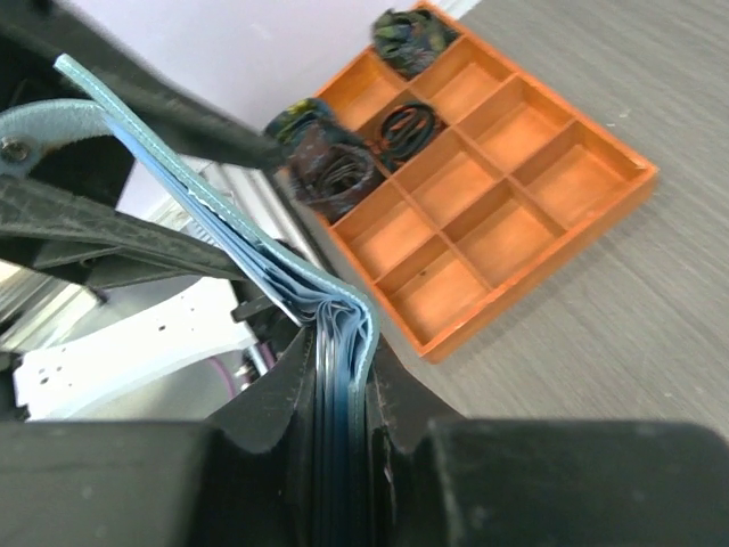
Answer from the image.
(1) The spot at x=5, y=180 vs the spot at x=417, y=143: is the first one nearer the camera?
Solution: Yes
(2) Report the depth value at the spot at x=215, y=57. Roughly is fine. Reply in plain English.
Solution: It's about 595 mm away.
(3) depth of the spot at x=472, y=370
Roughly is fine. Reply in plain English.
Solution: 474 mm, roughly.
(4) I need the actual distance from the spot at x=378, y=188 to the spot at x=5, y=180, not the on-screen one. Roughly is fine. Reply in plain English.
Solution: They're about 409 mm apart.
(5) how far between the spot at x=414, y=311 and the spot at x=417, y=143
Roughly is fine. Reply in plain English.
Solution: Close to 174 mm.
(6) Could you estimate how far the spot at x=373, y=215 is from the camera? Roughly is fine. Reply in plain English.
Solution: 546 mm from the camera.
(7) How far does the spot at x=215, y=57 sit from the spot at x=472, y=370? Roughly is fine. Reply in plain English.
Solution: About 471 mm apart.
